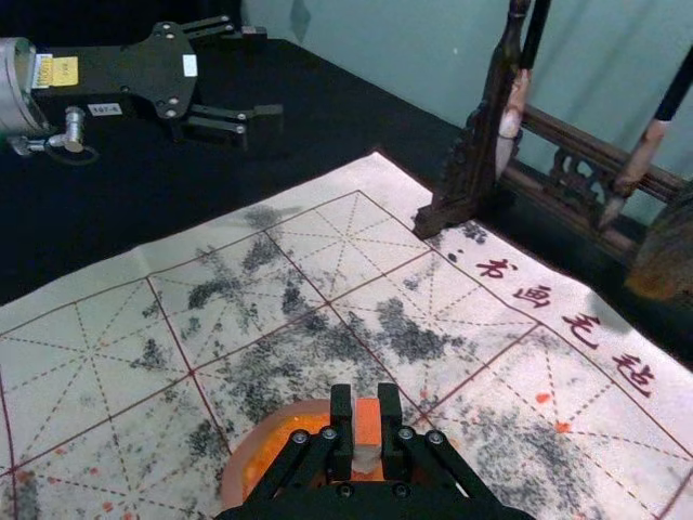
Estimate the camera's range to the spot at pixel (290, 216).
37.0 centimeters
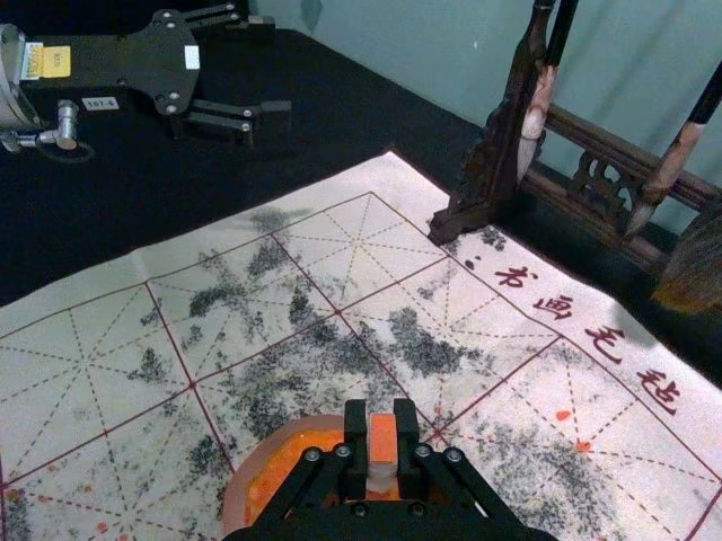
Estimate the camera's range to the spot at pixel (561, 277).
30.7 centimeters
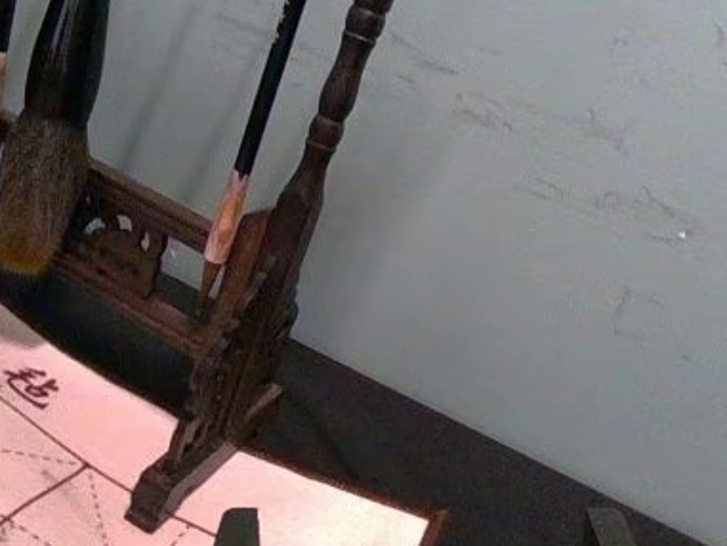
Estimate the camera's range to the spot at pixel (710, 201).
36.0 centimeters
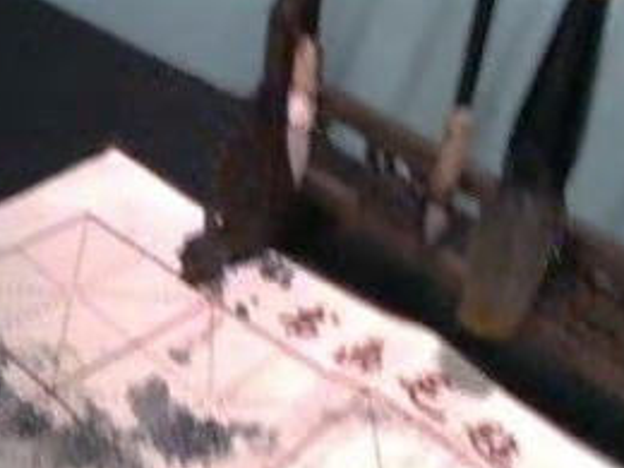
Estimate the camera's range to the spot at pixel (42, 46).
68.0 centimeters
